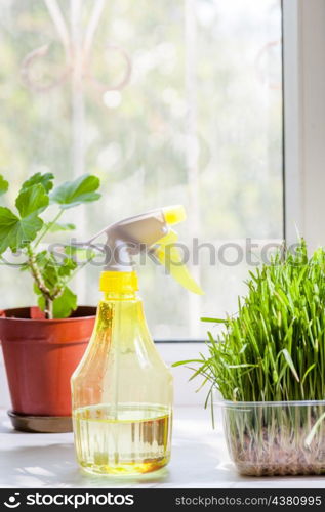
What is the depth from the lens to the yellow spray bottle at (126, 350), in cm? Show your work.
Edge pixels: (159, 210), (109, 475)
Actual size parallel to the image plane ~ 23.1 cm
Apparent size = sqrt((159 - 109)**2 + (475 - 210)**2) = 270 px
Focal length ~ 1770 px
Distance = focal length * actual size / apparent size = 1770 * 23.1 / 270 = 151.4 cm
